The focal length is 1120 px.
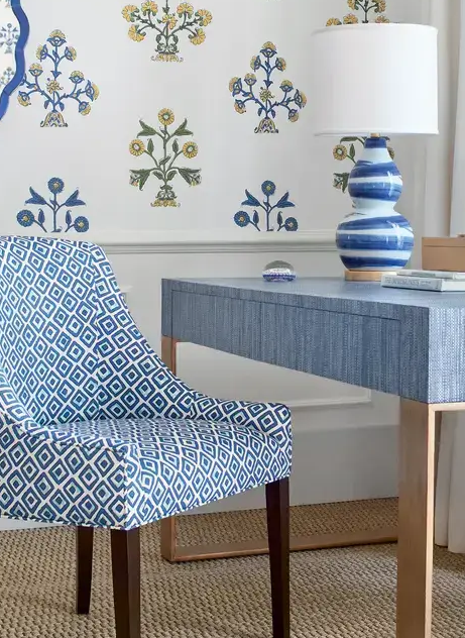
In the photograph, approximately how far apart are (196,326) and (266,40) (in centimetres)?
118

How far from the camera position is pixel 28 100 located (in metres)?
3.20

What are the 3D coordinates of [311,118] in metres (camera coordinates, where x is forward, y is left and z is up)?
(3.38, -0.24, 0.61)

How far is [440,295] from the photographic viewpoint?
1961 millimetres

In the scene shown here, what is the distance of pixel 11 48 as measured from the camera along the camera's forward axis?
316 centimetres

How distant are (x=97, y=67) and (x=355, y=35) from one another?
0.96 metres

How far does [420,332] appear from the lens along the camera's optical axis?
1644 millimetres

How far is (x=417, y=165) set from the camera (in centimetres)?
331

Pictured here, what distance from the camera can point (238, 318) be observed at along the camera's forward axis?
7.73 ft

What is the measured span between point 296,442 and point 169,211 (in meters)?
0.81

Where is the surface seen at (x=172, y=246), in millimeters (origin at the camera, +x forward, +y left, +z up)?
(3334, 176, 214)

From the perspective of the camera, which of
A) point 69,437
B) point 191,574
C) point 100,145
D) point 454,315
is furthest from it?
point 100,145

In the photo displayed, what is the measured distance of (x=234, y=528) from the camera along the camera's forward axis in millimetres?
3227

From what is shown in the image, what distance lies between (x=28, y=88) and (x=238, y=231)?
0.74 meters

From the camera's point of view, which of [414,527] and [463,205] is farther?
[463,205]

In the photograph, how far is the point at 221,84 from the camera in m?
3.37

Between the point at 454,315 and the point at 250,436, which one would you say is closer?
the point at 454,315

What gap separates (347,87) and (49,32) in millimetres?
1032

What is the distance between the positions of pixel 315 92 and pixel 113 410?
922 mm

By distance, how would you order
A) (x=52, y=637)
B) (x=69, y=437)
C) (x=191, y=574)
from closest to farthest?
1. (x=69, y=437)
2. (x=52, y=637)
3. (x=191, y=574)

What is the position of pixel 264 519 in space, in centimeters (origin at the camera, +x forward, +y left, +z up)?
(336, -10, -59)

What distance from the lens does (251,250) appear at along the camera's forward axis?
342 centimetres

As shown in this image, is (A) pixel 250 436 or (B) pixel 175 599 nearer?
(A) pixel 250 436
